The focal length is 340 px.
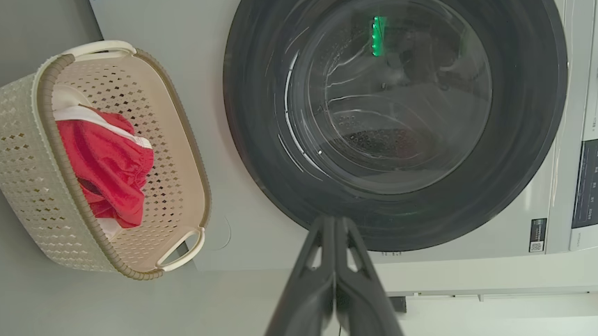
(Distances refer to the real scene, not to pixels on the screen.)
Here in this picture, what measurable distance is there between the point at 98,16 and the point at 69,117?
229 millimetres

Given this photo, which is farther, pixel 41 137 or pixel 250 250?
pixel 250 250

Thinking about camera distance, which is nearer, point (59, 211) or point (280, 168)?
point (59, 211)

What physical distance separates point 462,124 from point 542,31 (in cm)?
14.8

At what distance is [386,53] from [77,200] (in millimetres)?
415

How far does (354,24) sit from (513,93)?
234mm

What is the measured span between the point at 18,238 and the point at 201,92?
30.1 centimetres

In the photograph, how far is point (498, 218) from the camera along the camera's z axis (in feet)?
1.670

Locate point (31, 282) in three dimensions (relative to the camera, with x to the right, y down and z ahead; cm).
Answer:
(-33.8, 14.6, 44.7)

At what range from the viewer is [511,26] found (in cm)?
39.7

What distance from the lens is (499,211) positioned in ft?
1.533

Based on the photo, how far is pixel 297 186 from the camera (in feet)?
1.725

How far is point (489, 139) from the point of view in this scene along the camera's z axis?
0.451m

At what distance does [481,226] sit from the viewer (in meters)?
0.483

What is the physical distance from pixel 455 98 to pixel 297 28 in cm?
24.1

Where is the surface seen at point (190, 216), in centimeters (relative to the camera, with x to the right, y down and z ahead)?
(-16.1, 7.4, 52.9)

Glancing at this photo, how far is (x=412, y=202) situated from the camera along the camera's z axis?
509mm

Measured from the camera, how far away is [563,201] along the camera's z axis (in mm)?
491

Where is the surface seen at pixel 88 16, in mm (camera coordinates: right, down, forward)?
(-315, -228, 552)

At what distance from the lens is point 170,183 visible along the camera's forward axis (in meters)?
0.559
